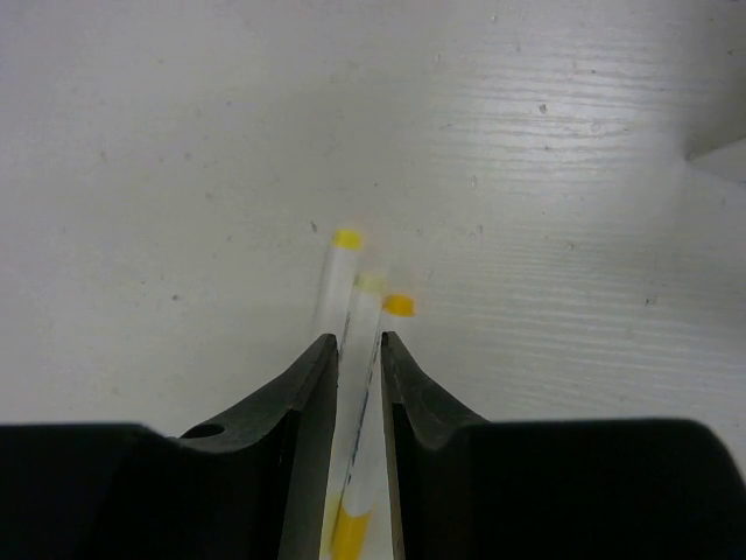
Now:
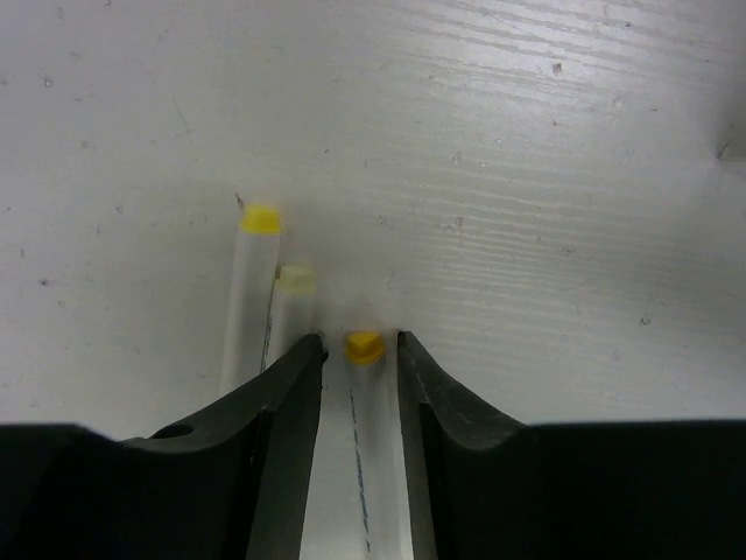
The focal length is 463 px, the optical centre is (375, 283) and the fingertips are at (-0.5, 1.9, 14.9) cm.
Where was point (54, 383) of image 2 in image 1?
[176, 377]
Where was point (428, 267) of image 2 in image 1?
[457, 267]
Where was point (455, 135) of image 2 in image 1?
[470, 164]
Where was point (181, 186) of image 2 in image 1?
[272, 218]
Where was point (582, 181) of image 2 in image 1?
[575, 189]
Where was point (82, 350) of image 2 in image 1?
[198, 349]
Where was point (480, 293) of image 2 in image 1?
[502, 286]
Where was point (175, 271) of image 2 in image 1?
[268, 282]
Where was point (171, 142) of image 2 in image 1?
[266, 188]
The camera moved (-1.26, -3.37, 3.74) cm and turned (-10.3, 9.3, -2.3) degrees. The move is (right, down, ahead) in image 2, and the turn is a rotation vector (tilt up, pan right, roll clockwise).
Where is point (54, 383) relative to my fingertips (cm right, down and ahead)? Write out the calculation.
In image 1: (176, 377)
Lens distortion: small
With the camera's turn undone = (176, 377) rotated by (10.3, -9.3, 2.3) degrees = (82, 287)
Parallax in y = 287 - 383 = -96 px
Pixels from centre = 287 - 283 = 4 px
Depth = (focal length * move down - pixels from centre * move ahead) / parallax = (463 * (-3.37) - 4 * 3.74) / (-96) = (-1560.31 - 14.96) / (-96) = -1575.27 / (-96) = 16.4 cm
Right of the camera: about -11.5 cm
Down from the camera: about 3.6 cm
Offset = (right, down, depth) - fingertips = (-11.5, 3.6, 16.4) - (-0.5, 1.9, 14.9) = (-11.0, 1.7, 1.5) cm
Between the fingers? no
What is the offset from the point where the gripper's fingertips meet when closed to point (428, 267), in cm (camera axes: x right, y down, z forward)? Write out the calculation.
In image 1: (457, 267)
Lens distortion: small
With the camera's turn undone = (457, 267) rotated by (10.3, -9.3, 2.3) degrees = (384, 185)
Parallax in y = 185 - 267 = -82 px
Pixels from centre = 185 - 283 = -98 px
Depth = (focal length * move down - pixels from centre * move ahead) / parallax = (463 * (-3.37) - (-98) * 3.74) / (-82) = (-1560.31 - (-366.52)) / (-82) = -1193.79 / (-82) = 14.6 cm
Right of the camera = (x - centre x) * depth / focal length = (428 - 375) * 14.6 / 463 = 1.7 cm
Down from the camera = (y - centre y) * depth / focal length = (267 - 283) * 14.6 / 463 = -0.5 cm
Offset = (right, down, depth) - fingertips = (1.7, -0.5, 14.6) - (-0.5, 1.9, 14.9) = (2.2, -2.4, -0.3) cm
Between the fingers? no
